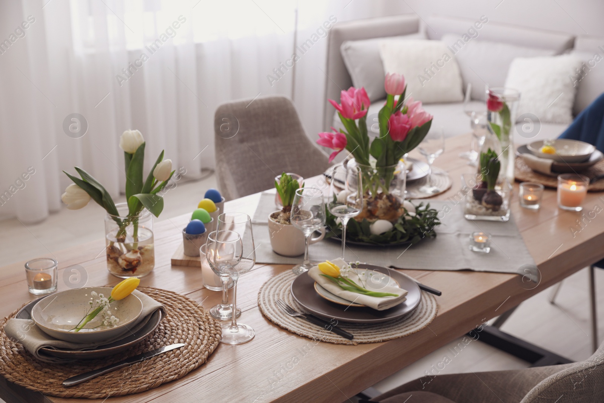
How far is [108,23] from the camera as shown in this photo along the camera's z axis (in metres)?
3.37

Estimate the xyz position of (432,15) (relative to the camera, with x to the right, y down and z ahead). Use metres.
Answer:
(0.99, -1.41, 4.40)

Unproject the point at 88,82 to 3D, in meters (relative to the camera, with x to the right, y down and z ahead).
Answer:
(-1.22, -0.68, 3.33)

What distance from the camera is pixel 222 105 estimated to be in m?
2.12

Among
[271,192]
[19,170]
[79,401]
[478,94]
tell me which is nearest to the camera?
[79,401]

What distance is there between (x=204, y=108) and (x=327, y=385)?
10.6ft

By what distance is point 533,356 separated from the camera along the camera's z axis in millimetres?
2174

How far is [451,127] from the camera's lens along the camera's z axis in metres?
3.44

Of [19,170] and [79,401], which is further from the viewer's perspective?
[19,170]

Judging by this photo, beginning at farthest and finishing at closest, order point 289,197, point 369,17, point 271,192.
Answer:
point 369,17 → point 271,192 → point 289,197

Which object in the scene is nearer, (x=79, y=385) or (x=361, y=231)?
(x=79, y=385)

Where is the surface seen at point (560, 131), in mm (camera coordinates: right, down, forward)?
(1437, -391, 3232)

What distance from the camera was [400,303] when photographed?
3.72ft

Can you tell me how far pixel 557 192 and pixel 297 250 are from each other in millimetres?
961

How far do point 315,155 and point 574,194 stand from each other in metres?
0.95

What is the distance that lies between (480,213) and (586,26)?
294cm

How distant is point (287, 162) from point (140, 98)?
172cm

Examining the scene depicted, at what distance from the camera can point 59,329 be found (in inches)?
37.8

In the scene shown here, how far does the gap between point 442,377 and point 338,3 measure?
3.75 m

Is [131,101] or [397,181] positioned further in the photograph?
[131,101]

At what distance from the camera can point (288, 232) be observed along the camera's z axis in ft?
4.37

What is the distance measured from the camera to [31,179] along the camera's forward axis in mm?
3115

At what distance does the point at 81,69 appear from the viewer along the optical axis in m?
3.30
